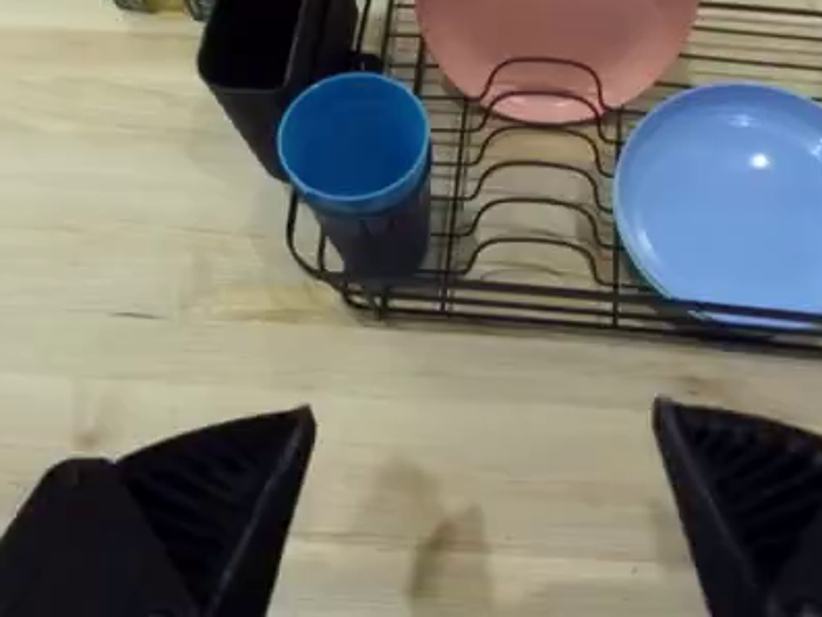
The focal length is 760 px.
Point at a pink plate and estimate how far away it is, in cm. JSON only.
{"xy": [558, 38], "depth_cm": 51.0}
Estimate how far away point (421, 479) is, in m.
0.461
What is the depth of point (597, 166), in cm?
53.4
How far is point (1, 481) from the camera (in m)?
0.460
